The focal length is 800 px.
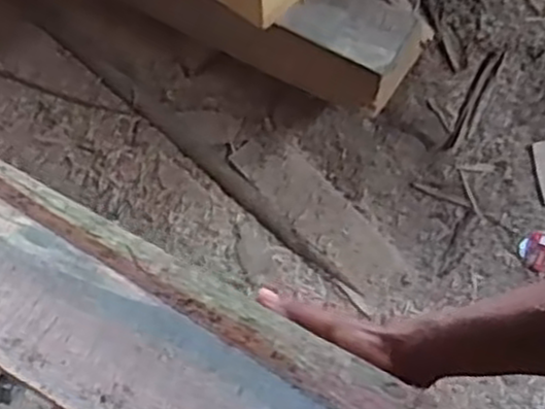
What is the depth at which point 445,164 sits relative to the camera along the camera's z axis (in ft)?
5.371

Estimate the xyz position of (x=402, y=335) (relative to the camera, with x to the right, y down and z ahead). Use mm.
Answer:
(100, 101, 613)

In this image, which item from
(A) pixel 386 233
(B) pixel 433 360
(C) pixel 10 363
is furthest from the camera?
(A) pixel 386 233

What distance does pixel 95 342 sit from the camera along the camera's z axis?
55.2 centimetres

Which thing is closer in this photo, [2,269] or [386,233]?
[2,269]

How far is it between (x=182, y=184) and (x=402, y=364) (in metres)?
1.140

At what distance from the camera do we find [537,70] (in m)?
1.652

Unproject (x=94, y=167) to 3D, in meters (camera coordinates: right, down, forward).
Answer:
(-0.381, -0.079, 1.726)

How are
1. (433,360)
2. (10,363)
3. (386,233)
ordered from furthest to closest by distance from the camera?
1. (386,233)
2. (433,360)
3. (10,363)

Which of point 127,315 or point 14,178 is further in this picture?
point 14,178

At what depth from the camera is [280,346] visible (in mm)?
549

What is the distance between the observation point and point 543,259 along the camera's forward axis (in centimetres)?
153.5

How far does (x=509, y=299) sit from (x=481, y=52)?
1173 millimetres

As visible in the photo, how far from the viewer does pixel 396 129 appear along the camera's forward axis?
1651mm

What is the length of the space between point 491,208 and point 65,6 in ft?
3.399

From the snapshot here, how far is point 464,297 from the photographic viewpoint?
5.074 ft

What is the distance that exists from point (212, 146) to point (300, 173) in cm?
20.6

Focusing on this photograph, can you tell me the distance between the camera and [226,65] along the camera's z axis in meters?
1.710

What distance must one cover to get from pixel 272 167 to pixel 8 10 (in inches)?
29.63

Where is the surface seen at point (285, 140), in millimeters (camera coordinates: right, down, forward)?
(29, -137, 1720)

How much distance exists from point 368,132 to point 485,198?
277mm

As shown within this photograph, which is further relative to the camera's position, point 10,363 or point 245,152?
point 245,152

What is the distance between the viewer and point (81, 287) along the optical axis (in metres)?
0.570
